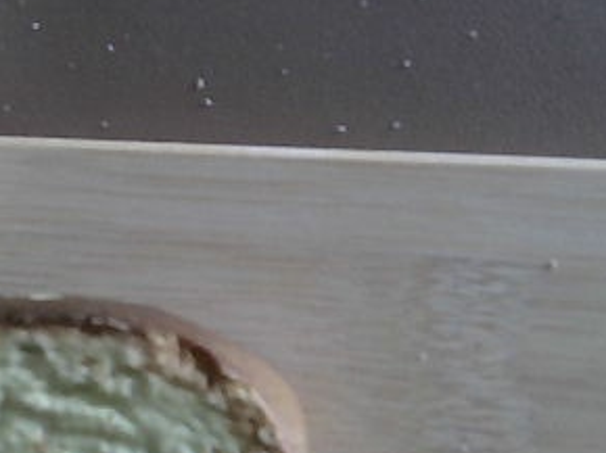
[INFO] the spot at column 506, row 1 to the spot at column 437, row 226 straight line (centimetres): 5
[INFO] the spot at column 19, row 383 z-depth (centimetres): 13
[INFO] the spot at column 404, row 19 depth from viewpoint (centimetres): 18
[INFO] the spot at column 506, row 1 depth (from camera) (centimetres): 18
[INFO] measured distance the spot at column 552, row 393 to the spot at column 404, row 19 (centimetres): 7
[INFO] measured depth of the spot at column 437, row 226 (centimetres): 16
